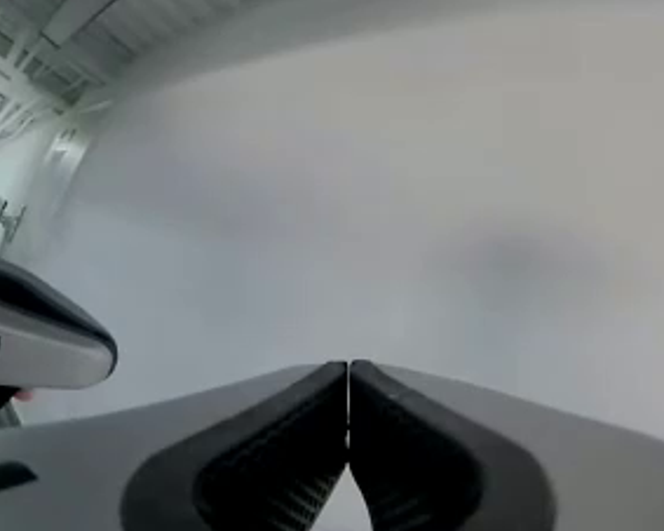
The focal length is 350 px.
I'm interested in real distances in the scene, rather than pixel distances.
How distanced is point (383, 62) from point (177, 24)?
179.7 centimetres

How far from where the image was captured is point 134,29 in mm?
2008

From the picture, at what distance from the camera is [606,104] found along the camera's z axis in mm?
579

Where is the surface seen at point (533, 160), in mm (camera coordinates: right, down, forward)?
(414, -201, 641)

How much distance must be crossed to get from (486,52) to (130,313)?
1.392 meters

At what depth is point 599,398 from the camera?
1.598 feet

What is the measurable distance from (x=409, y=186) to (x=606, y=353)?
51.1 cm

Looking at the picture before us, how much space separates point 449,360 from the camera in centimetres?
63.4

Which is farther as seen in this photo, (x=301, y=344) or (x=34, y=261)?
(x=34, y=261)

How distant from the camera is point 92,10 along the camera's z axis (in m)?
1.487

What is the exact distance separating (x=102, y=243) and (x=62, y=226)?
664 millimetres

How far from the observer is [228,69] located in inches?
55.48

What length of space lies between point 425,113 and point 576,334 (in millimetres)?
598

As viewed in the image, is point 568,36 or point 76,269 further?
point 76,269

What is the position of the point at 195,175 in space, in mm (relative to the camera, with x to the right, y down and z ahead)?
(-504, -318, 1236)

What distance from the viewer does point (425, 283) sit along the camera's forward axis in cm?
69.8

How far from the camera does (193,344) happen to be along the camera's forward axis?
98.0cm

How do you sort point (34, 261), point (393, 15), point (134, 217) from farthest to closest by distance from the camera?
point (34, 261)
point (134, 217)
point (393, 15)

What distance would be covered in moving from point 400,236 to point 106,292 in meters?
1.197

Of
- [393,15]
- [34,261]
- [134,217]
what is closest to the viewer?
[393,15]

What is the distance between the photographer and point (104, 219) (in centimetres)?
154.2

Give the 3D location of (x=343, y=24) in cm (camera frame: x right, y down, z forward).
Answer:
(3.6, -86.5, 110.0)

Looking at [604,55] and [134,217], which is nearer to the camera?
[604,55]
